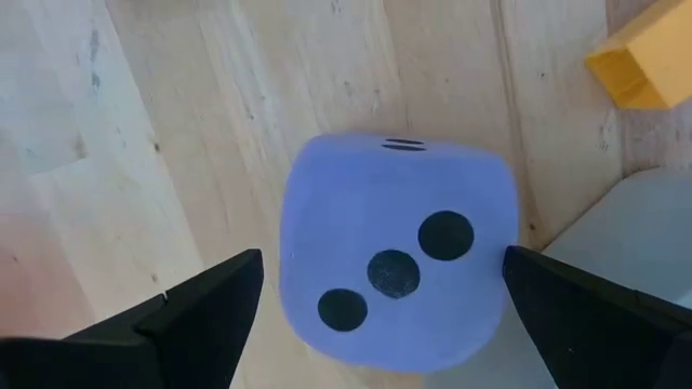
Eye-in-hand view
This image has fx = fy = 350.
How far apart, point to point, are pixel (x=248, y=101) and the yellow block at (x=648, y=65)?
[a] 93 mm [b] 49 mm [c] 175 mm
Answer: [c] 175 mm
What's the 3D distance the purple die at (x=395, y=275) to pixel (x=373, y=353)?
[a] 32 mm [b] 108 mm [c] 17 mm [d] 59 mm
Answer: [a] 32 mm
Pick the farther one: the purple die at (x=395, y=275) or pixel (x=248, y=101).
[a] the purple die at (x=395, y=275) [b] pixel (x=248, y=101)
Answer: [b] pixel (x=248, y=101)
